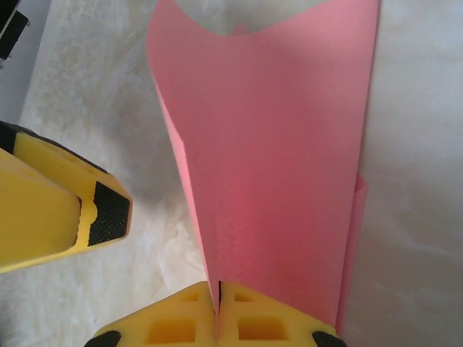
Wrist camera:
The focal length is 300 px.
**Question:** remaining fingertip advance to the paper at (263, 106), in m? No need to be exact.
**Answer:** Approx. 0.05 metres.

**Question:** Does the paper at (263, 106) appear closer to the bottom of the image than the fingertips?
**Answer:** No.

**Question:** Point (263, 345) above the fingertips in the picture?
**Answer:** No.

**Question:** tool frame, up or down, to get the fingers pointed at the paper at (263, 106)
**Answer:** Up.

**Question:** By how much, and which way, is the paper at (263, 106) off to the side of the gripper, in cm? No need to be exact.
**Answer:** 2 centimetres to the right.

